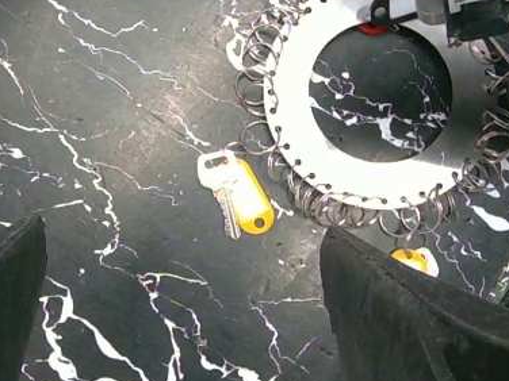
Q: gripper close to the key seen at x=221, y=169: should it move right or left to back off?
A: Left.
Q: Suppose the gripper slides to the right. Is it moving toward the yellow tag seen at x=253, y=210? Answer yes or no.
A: Yes.
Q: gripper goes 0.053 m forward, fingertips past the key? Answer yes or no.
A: No.
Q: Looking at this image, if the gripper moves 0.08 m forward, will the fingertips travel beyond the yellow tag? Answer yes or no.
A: No.
